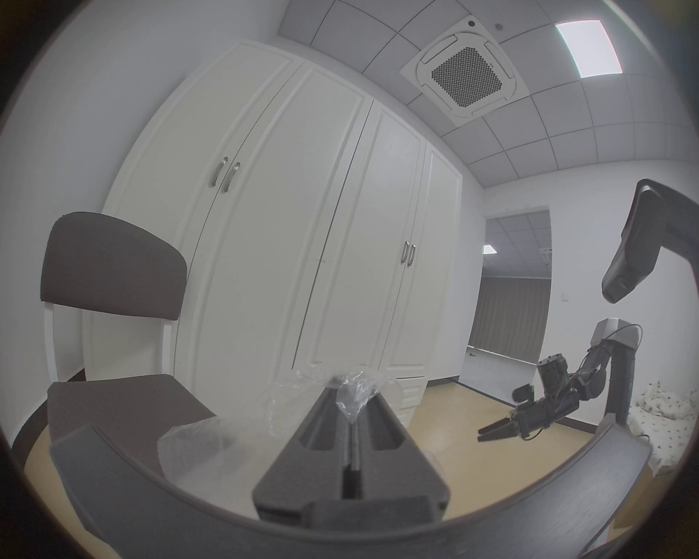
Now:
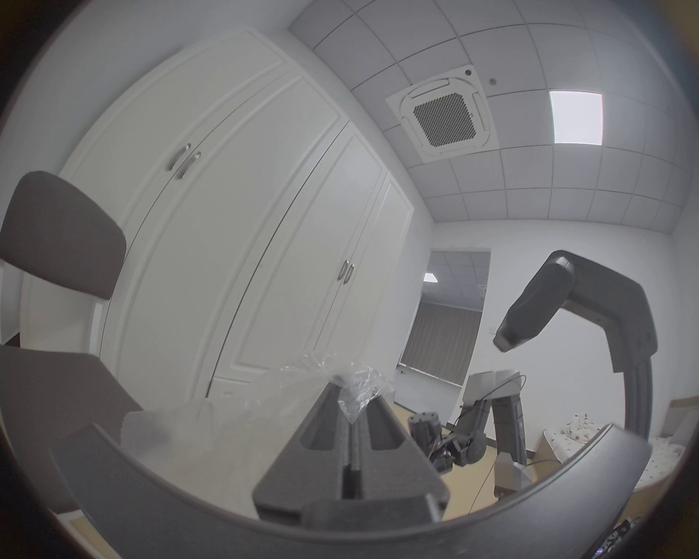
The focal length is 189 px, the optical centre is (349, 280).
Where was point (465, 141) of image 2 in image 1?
[493, 94]
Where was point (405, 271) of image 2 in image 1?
[465, 245]
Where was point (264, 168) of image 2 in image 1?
[305, 164]
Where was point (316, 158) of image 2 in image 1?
[353, 143]
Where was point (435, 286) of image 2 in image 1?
[495, 258]
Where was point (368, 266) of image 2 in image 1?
[429, 244]
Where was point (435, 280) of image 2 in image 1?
[494, 251]
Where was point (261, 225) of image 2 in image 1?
[315, 220]
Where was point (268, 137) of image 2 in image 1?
[301, 133]
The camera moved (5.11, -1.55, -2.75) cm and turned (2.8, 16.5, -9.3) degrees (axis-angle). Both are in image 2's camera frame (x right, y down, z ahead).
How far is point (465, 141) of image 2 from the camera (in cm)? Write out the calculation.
Match in image 1: (493, 94)
Lens distortion: too large to triangulate
Estimated depth ~ 149.9 cm
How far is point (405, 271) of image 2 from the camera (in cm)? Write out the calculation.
Match in image 1: (465, 245)
Lens distortion: too large to triangulate
Estimated depth ~ 245.3 cm
